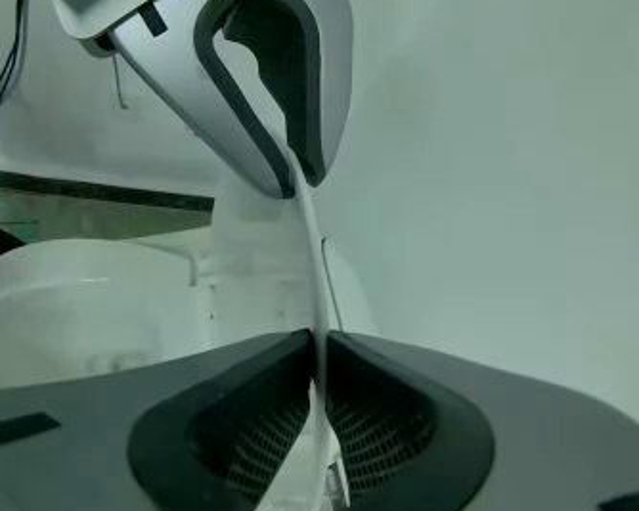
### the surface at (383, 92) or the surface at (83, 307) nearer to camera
the surface at (83, 307)

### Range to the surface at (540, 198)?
approximately 14.8 in

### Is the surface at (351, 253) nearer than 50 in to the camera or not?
yep

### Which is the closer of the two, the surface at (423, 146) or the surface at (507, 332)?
the surface at (507, 332)

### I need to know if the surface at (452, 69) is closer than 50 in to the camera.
yep

